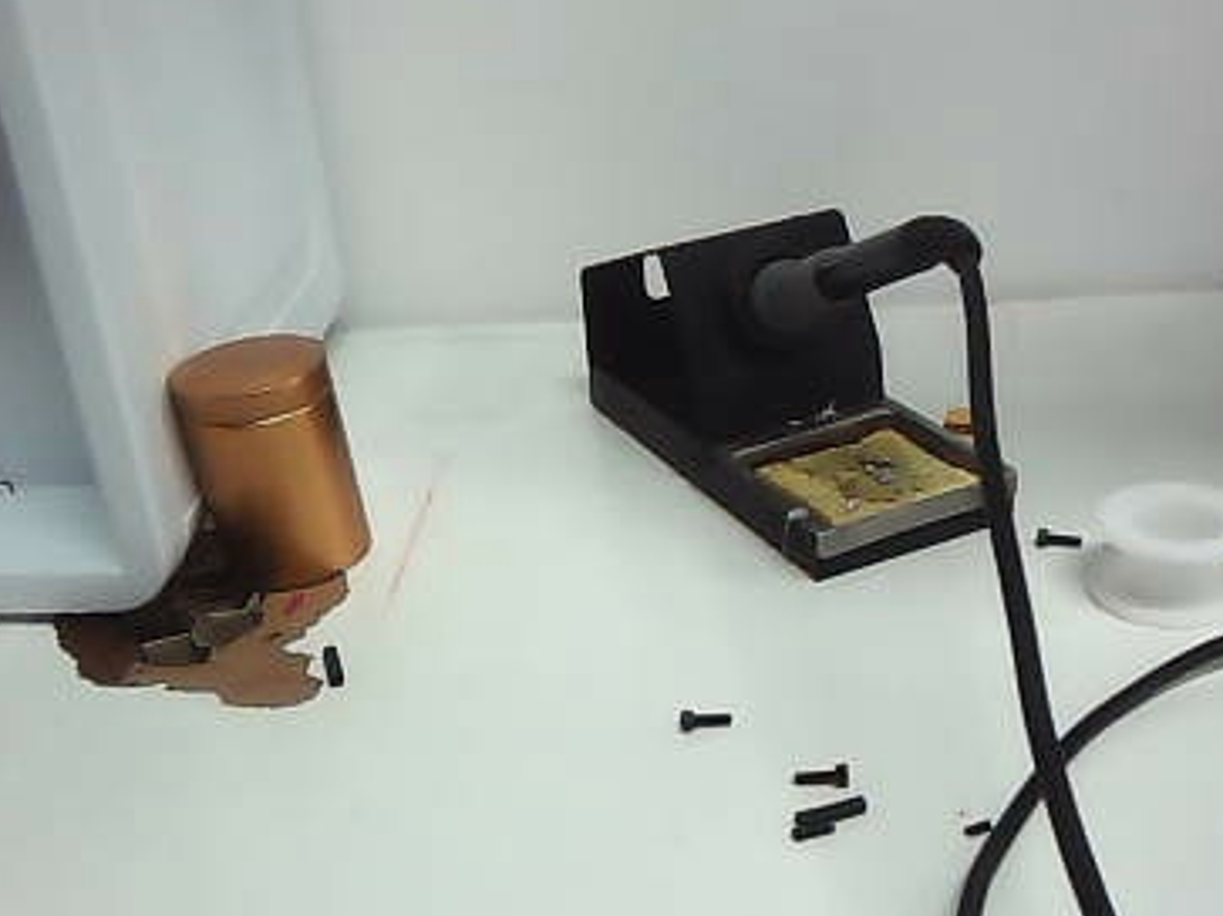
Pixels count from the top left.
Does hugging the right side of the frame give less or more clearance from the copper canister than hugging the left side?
more
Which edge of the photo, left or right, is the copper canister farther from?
right
